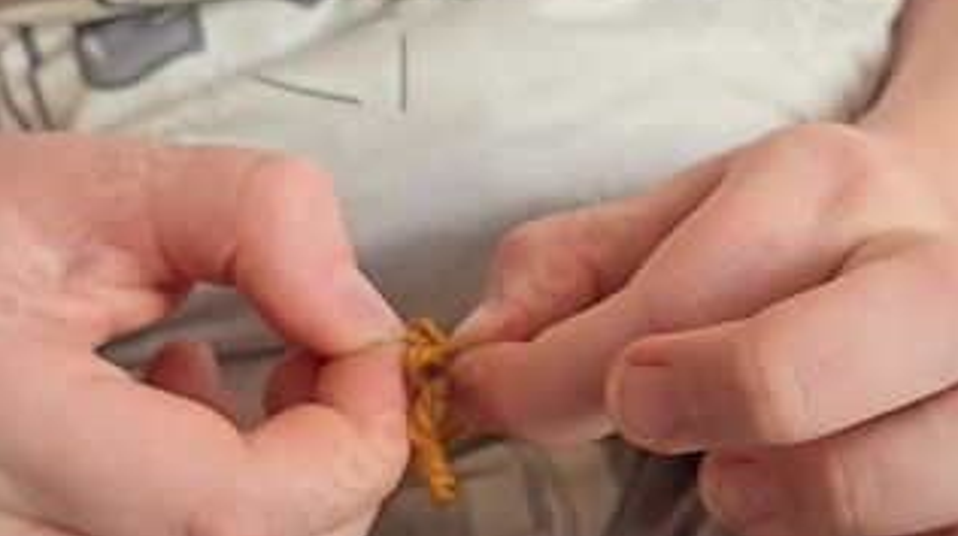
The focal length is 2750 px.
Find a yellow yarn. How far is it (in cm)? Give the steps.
Pixel: (432, 407)
Endpoints: (422, 319), (444, 507)
Apparent span = √((444 − 422)² + (507 − 319)²) = 189 px
True span ≈ 2.9 cm
Depth = focal length × true span ÷ apparent span = 2750 × 2.9 ÷ 189 = 42.2 cm
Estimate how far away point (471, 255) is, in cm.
48.5
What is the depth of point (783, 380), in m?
0.380
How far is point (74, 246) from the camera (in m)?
0.425
